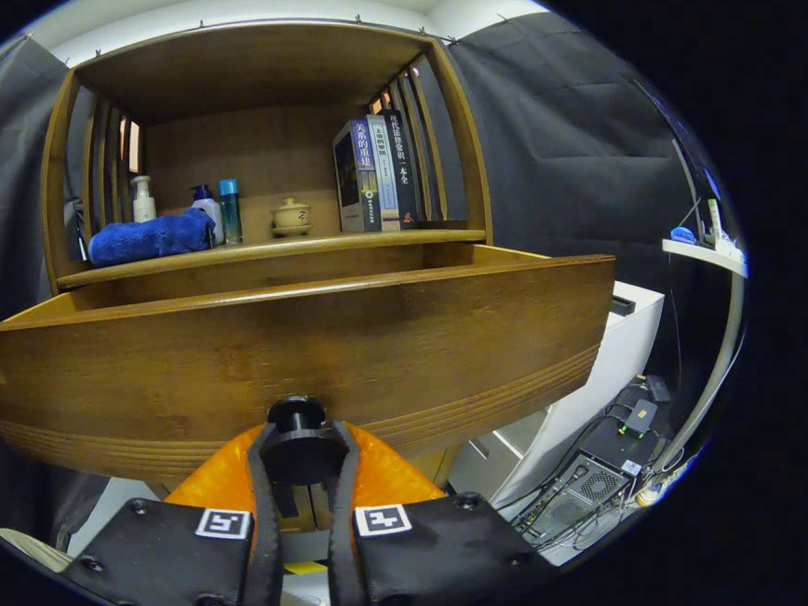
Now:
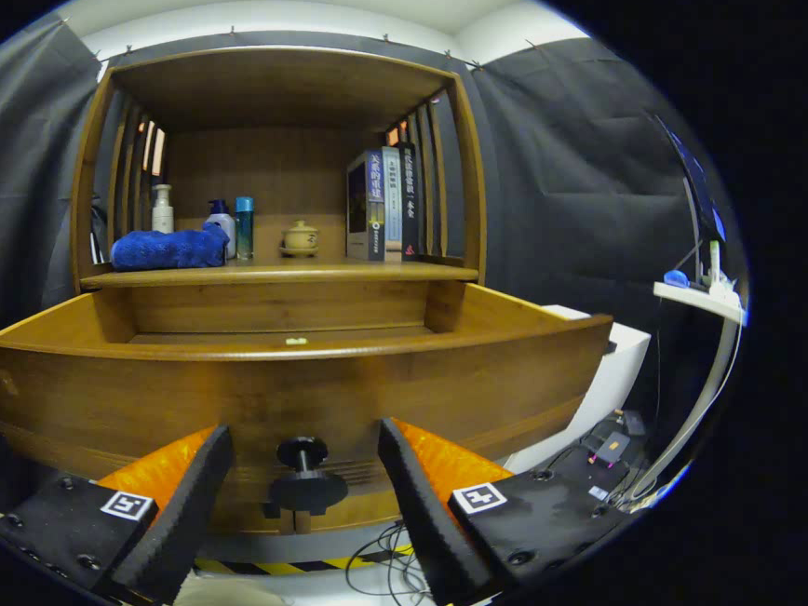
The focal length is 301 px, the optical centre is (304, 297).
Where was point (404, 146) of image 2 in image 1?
[389, 113]
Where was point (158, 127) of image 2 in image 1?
[131, 121]
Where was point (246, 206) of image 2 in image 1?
[230, 188]
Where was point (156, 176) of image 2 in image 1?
[135, 170]
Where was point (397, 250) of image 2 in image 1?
[394, 219]
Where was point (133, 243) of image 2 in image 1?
[110, 235]
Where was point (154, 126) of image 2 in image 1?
[127, 119]
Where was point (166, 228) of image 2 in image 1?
[147, 219]
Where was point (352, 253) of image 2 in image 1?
[347, 227]
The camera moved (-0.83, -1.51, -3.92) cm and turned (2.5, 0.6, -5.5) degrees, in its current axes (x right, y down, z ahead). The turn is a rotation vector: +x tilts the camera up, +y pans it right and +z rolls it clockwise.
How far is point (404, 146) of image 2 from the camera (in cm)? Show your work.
Same point in image 1: (389, 113)
Lens distortion: too large to triangulate
Depth ~ 50.9 cm
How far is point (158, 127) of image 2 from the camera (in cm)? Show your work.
Same point in image 1: (131, 121)
Lens distortion: too large to triangulate
Depth ~ 51.4 cm
